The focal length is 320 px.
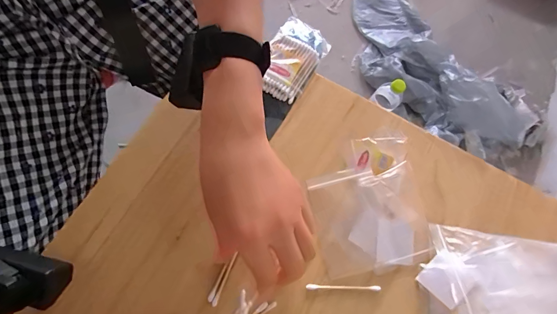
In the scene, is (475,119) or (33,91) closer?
(33,91)

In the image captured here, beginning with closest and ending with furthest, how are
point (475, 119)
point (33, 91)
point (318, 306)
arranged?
point (318, 306) → point (33, 91) → point (475, 119)

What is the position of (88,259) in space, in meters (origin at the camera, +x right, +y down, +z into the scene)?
(-0.177, 0.095, 0.302)

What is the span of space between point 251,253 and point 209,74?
0.476 feet

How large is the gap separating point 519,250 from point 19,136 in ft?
1.753

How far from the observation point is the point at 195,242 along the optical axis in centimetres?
31.1

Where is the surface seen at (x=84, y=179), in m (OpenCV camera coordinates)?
(-0.249, 0.029, 0.418)

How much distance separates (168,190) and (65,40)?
20.7 cm

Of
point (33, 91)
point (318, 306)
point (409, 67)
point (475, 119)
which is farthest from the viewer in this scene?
point (409, 67)

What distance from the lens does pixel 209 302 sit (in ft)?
0.970

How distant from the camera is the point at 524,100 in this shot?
962mm

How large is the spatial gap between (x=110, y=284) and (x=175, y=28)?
0.305m

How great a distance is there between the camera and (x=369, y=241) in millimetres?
319

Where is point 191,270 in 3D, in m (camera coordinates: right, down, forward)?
(-0.082, 0.107, 0.306)

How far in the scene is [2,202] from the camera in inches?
13.46

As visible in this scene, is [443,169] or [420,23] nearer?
[443,169]

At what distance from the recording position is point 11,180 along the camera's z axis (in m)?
0.353

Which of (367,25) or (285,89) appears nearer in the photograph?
(285,89)

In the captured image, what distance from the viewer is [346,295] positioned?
0.307 m

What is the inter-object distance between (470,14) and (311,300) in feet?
4.183

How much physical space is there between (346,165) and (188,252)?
18.3cm

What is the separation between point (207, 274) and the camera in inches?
11.93

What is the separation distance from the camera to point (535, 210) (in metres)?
0.341
